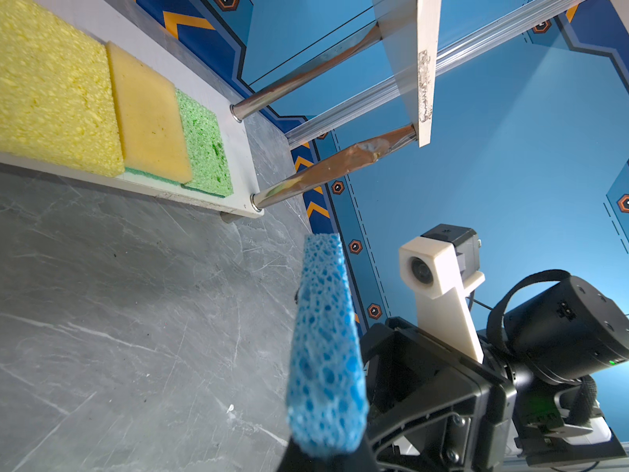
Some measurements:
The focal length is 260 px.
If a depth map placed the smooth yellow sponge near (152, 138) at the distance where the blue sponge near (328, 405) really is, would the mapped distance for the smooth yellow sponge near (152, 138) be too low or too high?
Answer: too low
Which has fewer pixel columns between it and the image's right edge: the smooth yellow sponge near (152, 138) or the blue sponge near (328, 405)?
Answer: the blue sponge
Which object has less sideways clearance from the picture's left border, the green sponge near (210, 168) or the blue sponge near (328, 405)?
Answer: the green sponge
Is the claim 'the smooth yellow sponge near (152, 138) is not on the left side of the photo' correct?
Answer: no
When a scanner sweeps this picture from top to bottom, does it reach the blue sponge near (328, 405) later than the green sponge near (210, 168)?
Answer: yes
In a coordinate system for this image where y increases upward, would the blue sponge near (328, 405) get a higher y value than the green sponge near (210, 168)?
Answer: no
